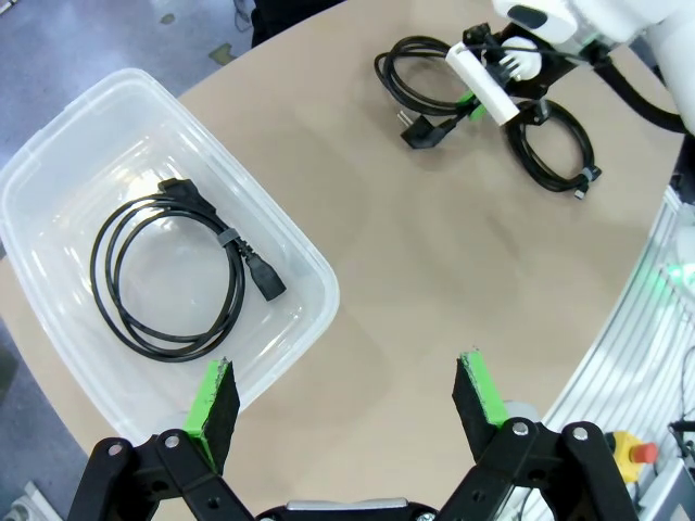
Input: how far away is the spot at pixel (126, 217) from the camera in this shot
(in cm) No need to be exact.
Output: The spot at pixel (126, 217) sits about 35 centimetres away.
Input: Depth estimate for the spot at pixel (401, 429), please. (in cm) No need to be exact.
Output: Somewhere near 38 centimetres.
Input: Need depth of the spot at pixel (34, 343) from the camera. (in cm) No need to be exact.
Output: The camera is 35 centimetres from the spot at pixel (34, 343).
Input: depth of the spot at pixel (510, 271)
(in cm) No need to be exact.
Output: It's 44 centimetres away.
